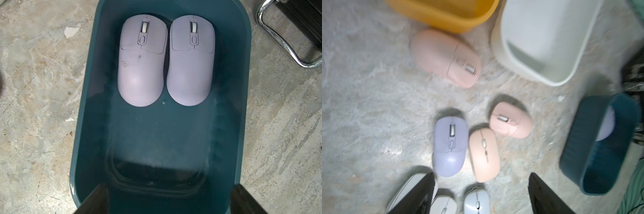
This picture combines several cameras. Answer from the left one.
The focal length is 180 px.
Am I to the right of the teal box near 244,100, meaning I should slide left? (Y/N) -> N
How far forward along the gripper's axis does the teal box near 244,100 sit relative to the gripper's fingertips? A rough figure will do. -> Estimated 11 centimeters.
